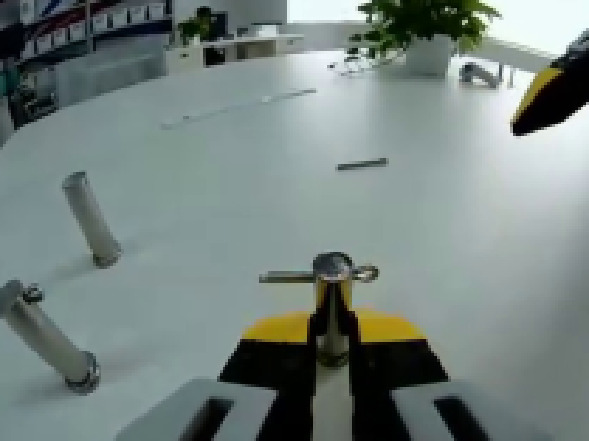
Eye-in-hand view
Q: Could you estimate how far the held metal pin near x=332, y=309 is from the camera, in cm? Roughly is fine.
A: 10
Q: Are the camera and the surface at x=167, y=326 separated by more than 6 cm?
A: yes
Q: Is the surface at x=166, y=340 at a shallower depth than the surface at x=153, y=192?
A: yes
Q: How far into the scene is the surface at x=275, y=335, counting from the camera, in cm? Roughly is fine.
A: 9
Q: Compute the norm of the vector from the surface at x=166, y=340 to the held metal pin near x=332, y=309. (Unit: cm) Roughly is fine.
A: 9
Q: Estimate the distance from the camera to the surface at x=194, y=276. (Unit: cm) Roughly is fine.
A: 17
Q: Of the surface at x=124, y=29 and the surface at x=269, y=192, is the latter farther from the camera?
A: no
